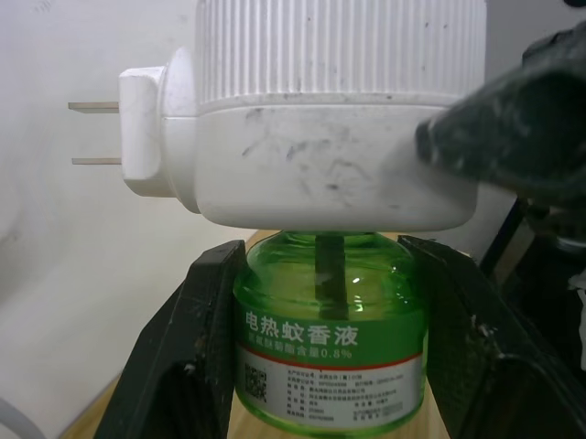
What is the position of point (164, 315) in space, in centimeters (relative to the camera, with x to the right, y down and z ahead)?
(-2.3, 1.7, 6.4)

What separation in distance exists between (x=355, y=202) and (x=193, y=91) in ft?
0.117

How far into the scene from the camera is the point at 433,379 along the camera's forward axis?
0.074 meters

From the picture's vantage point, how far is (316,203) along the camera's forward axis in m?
0.057

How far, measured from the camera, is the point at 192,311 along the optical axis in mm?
63

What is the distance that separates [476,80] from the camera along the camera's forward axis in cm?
5.9

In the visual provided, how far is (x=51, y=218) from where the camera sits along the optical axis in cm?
17.9

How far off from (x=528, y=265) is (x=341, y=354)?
0.949m

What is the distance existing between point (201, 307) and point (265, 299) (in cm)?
1.2

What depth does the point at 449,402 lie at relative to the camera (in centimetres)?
6.7

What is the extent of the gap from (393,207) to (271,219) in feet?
0.066

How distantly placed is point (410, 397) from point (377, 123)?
0.170 ft

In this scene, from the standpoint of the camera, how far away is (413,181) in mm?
57

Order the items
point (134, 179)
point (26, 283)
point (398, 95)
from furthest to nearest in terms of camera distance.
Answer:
point (26, 283) → point (134, 179) → point (398, 95)

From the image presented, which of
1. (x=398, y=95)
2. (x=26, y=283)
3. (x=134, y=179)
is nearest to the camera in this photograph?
(x=398, y=95)

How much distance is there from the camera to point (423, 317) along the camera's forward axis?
7.0 cm

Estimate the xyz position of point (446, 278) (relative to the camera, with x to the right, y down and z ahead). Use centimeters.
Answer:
(3.0, 1.1, 6.9)

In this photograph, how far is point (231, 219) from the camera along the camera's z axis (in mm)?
63

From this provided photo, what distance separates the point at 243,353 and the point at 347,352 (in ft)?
0.070

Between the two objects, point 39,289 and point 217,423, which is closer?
point 217,423

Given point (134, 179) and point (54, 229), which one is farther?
point (54, 229)

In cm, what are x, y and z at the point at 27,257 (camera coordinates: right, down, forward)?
(-12.8, 1.8, 17.3)

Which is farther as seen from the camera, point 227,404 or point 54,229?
point 54,229
